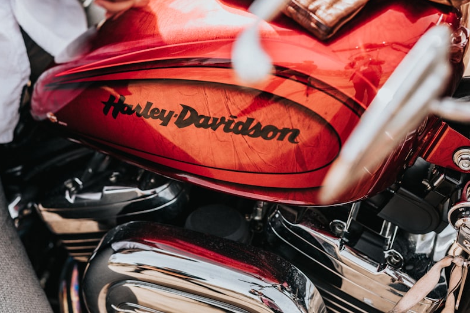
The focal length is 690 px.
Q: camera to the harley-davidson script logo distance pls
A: 84.6cm
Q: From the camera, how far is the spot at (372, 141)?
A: 77.0cm
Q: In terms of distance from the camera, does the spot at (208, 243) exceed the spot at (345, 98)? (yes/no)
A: Yes
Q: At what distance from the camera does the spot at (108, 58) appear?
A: 90.8cm
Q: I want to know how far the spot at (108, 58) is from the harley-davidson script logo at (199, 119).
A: 15.5cm
